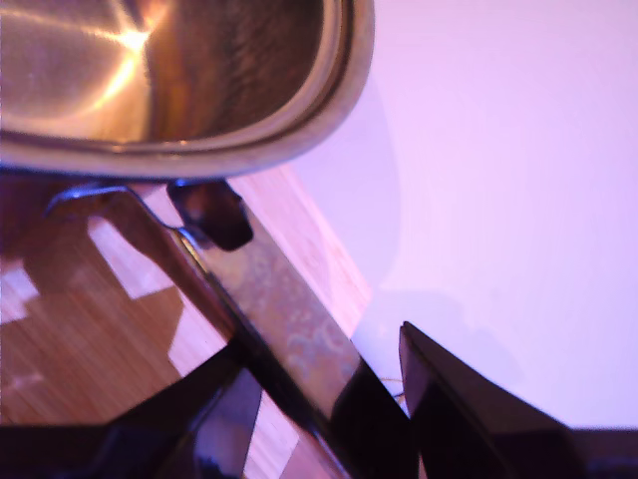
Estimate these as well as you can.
How do pixel column 117, row 315 and pixel column 479, row 294 compare, which is closer to the camera? pixel column 117, row 315
I want to know how far pixel column 116, row 336 is from the camera. I need it in mm. Digits only. 185
i need the depth for pixel column 138, row 366
I need it in mm. Digits only. 187
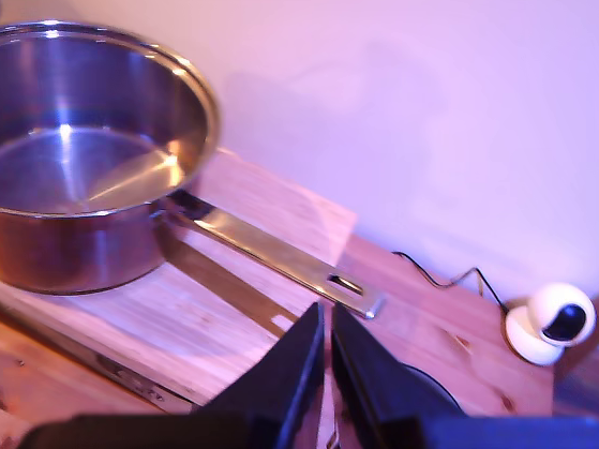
How do pixel column 413, row 99 and pixel column 283, row 258 compare, which is closer to the camera? pixel column 283, row 258
I want to know how far pixel column 190, row 50 is from the camera. I need it in mm. Digits only. 638
i need the depth for pixel column 436, row 62
I need it in mm. Digits only. 531
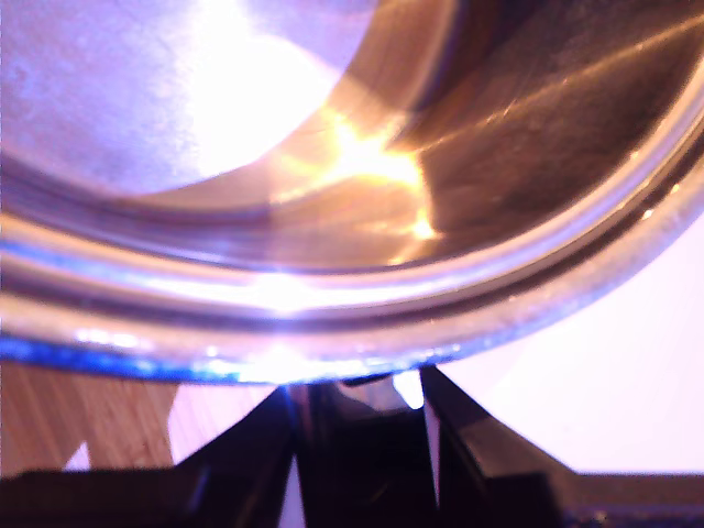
How do pixel column 282, row 491 and pixel column 517, row 353 compare, which is closer to the camera? pixel column 282, row 491
I want to know how far pixel column 585, row 416 is from the camera. I need it in mm. Digits only. 437
i need the depth for pixel column 327, row 424
I need it in mm. Digits only. 87
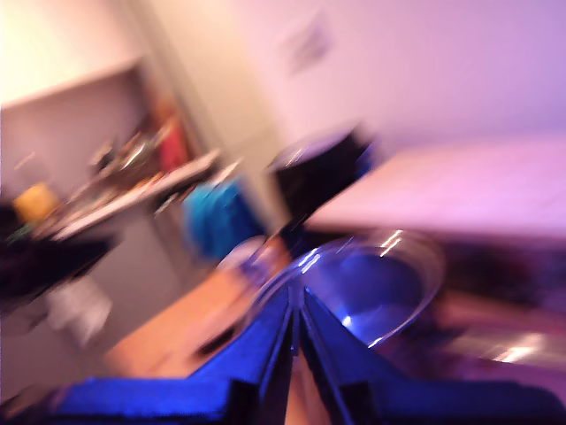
How do pixel column 269, row 375 and pixel column 148, row 178 compare, which is closer to the camera? pixel column 269, row 375
I want to know how far pixel column 332, row 340 is from the camera. I need it in mm. Digits only. 93
i need the depth for pixel column 525, row 204
I need it in mm. Digits only. 461
